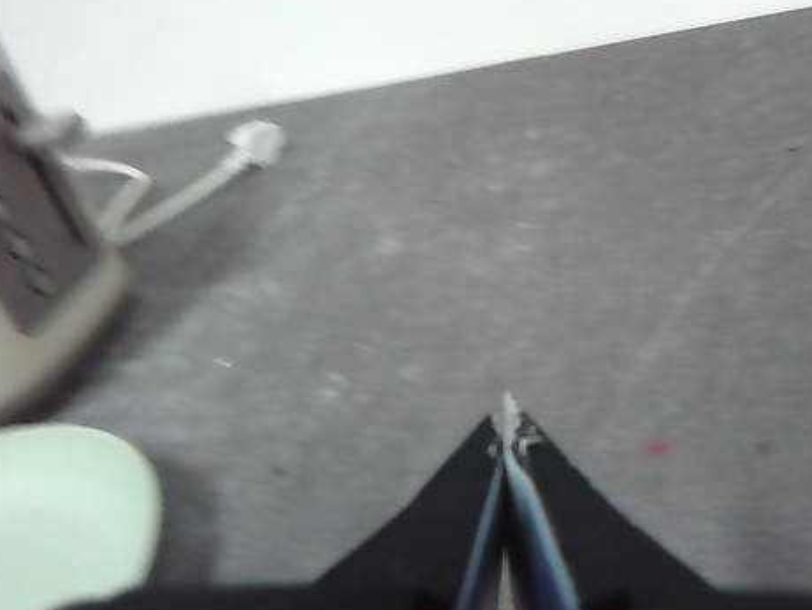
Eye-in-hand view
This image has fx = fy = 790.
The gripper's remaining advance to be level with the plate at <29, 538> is 146 mm.
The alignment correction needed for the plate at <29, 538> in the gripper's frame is 192 mm to the left and 139 mm down.
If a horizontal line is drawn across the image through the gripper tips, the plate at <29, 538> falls below it.
